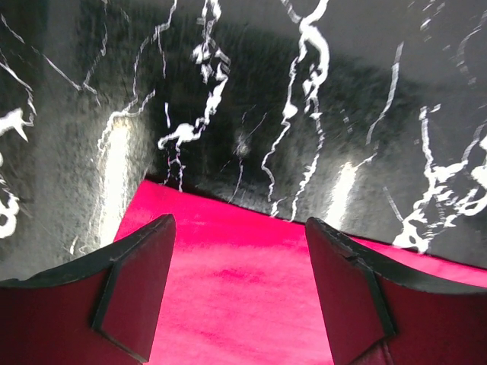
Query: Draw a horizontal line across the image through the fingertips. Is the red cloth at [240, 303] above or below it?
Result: below
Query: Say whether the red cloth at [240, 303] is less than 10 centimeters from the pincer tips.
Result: yes
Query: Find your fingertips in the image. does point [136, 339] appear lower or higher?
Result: lower
